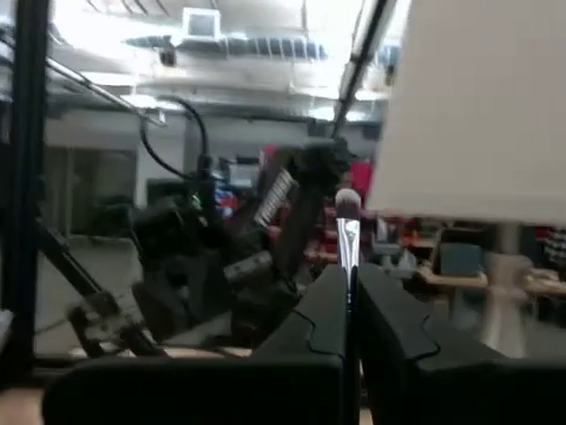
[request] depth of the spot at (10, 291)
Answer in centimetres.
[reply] 54.0
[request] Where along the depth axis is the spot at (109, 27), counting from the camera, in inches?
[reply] 148.4
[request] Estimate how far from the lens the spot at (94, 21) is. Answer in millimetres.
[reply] 3770
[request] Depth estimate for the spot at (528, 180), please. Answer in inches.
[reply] 9.3
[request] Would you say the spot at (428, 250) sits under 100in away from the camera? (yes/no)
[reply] yes
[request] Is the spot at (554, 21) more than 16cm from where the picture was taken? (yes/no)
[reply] yes
